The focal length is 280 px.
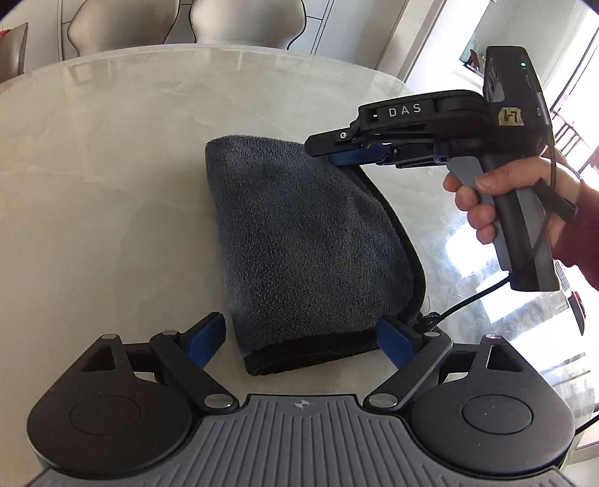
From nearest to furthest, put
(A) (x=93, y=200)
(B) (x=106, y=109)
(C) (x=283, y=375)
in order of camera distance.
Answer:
(C) (x=283, y=375)
(A) (x=93, y=200)
(B) (x=106, y=109)

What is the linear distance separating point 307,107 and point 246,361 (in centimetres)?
32.5

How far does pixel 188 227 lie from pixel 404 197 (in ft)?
0.698

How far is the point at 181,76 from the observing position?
319mm

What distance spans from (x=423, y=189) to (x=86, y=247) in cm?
33.4

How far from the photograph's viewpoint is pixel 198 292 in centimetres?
16.3

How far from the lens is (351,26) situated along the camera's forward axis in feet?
3.253

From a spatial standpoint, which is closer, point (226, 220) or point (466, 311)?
point (226, 220)

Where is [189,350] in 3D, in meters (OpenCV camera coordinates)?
(-0.043, 0.037, 0.097)

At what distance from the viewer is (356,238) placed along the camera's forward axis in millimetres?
190

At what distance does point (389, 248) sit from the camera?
193 millimetres

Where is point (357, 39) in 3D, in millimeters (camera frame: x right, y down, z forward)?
(268, -1053, 1062)

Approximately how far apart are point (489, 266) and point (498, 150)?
6.13 inches

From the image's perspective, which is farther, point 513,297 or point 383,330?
point 513,297

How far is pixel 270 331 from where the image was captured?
127 mm

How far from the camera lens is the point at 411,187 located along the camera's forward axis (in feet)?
0.965

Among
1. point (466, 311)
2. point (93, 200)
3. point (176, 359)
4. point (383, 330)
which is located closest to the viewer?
point (176, 359)

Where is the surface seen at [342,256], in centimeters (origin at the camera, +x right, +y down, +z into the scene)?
(2.5, 0.1, 17.8)

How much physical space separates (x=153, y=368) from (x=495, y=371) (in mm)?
111

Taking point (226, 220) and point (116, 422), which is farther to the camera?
point (226, 220)

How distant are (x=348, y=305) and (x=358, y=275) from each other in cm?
2.4

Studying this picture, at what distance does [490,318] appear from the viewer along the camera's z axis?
8.55 inches

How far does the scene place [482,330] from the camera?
0.677 feet
